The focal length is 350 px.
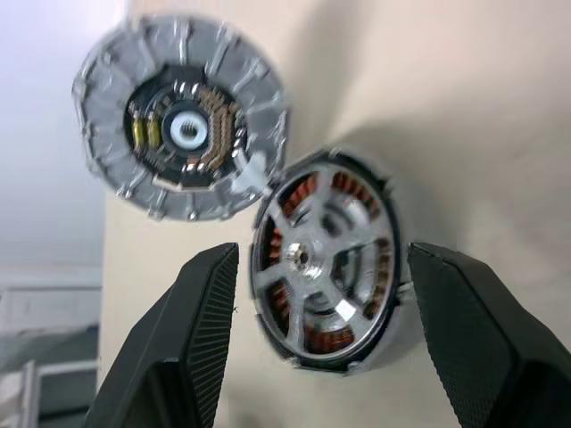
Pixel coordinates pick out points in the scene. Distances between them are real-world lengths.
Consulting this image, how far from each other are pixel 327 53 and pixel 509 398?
0.580ft

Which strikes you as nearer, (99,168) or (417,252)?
(417,252)

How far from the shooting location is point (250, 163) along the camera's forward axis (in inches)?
6.37

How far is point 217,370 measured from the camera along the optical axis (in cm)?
7.6

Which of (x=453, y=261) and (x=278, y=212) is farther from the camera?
(x=278, y=212)

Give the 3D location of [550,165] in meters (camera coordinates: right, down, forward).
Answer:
(0.081, -0.015, 0.104)

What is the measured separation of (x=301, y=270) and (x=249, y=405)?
0.112m

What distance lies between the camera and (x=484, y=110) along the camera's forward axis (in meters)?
0.121

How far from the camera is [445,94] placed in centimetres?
13.4

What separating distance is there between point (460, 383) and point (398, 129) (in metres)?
0.106

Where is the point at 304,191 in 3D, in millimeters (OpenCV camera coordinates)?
(11, -10, 157)

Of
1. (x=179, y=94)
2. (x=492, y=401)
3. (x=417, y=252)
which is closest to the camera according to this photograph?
(x=492, y=401)

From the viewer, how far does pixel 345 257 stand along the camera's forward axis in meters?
0.134

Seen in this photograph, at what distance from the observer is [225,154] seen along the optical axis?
0.163 meters

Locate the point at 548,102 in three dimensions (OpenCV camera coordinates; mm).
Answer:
(82, -34, 106)

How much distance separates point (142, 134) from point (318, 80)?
0.099 metres

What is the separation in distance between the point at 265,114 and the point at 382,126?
0.052 m

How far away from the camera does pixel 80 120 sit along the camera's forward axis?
14.2 centimetres

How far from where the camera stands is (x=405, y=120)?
14.7cm

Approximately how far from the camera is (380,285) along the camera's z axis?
119 millimetres

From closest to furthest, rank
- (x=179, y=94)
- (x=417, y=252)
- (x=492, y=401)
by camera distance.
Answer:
1. (x=492, y=401)
2. (x=417, y=252)
3. (x=179, y=94)

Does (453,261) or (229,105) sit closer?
(453,261)
